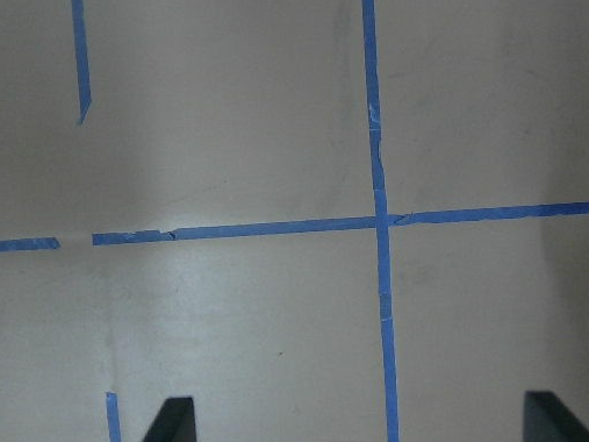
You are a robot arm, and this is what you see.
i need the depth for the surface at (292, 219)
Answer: 0.456 m
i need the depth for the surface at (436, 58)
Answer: 0.432 m
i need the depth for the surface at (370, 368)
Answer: 0.464 m
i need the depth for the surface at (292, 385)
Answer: 0.472 m
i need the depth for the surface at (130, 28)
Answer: 0.451 m
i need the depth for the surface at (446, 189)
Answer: 0.443 m
